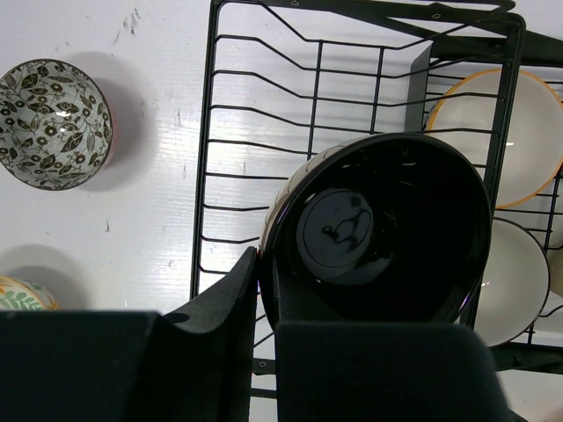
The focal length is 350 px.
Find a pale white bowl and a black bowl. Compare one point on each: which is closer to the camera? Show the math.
Pale white bowl: pixel (515, 287), depth ≈ 28.7 cm
Black bowl: pixel (380, 224), depth ≈ 19.6 cm
Depths: 19.6 < 28.7
Closer to the camera: black bowl
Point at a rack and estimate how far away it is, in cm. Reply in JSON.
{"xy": [311, 75], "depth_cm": 35.1}
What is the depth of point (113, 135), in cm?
31.3
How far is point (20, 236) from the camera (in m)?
0.39
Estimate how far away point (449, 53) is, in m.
0.28
